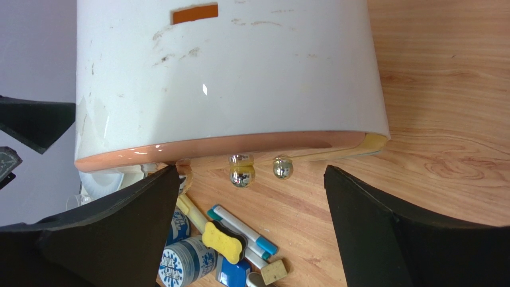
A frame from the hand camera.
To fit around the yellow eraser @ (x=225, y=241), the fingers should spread 1.4 inches.
